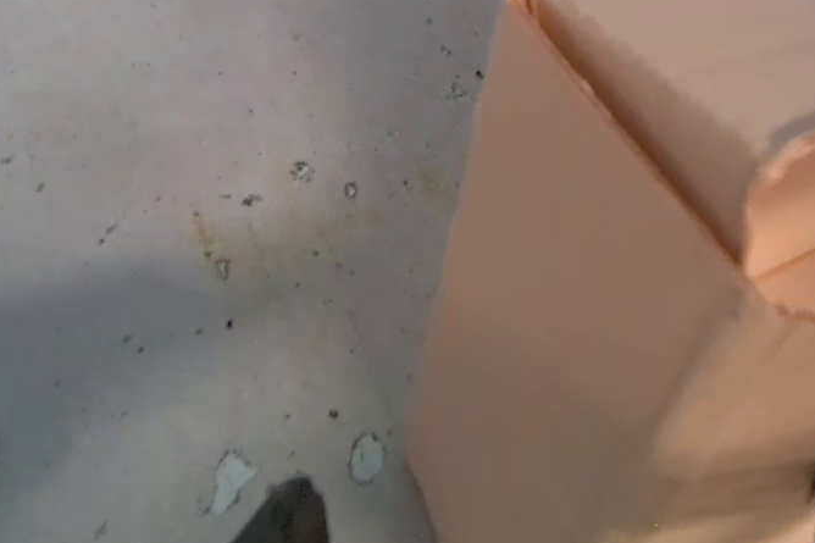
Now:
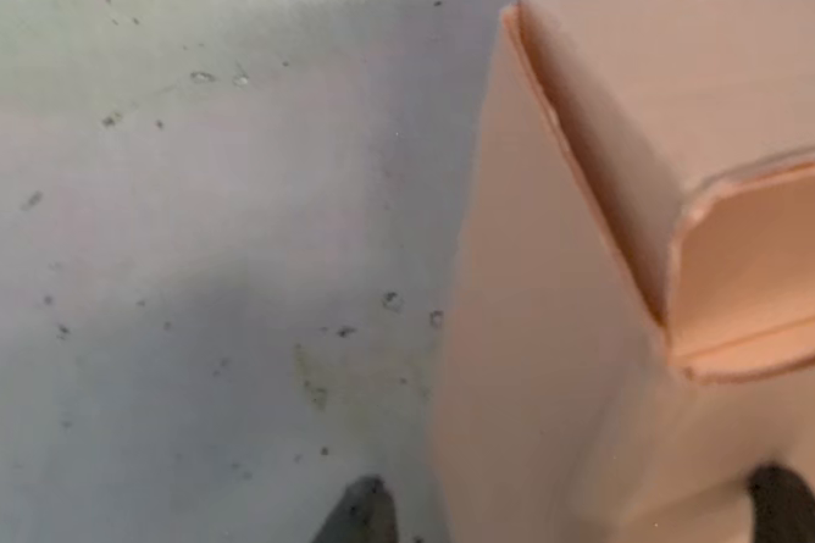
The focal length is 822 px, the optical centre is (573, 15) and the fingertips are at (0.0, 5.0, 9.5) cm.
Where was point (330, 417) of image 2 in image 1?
[234, 289]
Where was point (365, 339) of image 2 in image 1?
[272, 209]
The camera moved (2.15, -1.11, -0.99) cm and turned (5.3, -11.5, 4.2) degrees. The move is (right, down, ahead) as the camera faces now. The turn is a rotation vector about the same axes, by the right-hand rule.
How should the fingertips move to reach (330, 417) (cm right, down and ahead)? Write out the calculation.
In image 1: (234, 289)
Lens distortion: small
With the camera's turn undone = (234, 289) rotated by (-5.3, 11.5, -4.2) degrees = (429, 376)
Shift in x = 429 − 330 = 99 px
Pixels from centre = 429 − 573 = -144 px
Depth = (focal length × move right − pixels from centre × move ahead) / shift = (822 × 2.15 − (-144) × (-0.99)) / 99 = (1767.3 − 142.56) / 99 = 1624.74 / 99 = 16.4 cm
Right of the camera ≈ -4.9 cm
Down from the camera ≈ 7.5 cm
From the fingertips = (right, down, depth) − fingertips = (-4.9, 7.5, 16.4) − (0.0, 5.0, 9.5) = (-4.9, 2.5, 6.9) cm
Between the fingers? no
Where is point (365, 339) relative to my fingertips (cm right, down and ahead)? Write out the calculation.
In image 1: (272, 209)
Lens distortion: small
With the camera's turn undone = (272, 209) rotated by (-5.3, 11.5, -4.2) degrees = (460, 295)
Shift in x = 460 − 365 = 95 px
Pixels from centre = 460 − 573 = -113 px
Depth = (focal length × move right − pixels from centre × move ahead) / shift = (822 × 2.15 − (-113) × (-0.99)) / 95 = (1767.3 − 111.87) / 95 = 1655.43 / 95 = 17.4 cm
Right of the camera ≈ -4.4 cm
Down from the camera ≈ 6.4 cm
From the fingertips = (right, down, depth) − fingertips = (-4.4, 6.4, 17.4) − (0.0, 5.0, 9.5) = (-4.4, 1.4, 7.9) cm
Between the fingers? no
